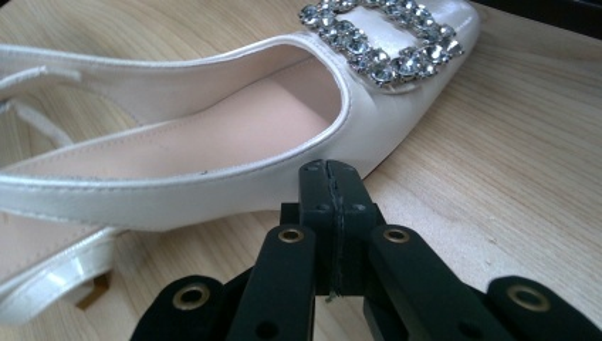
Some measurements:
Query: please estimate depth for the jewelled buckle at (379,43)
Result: The depth is 103 millimetres.
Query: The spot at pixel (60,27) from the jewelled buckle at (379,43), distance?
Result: That's roughly 305 millimetres.
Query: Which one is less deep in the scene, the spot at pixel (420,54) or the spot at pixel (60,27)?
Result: The spot at pixel (420,54) is closest.
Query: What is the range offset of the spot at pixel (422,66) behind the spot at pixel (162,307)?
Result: Estimated 46 millimetres.
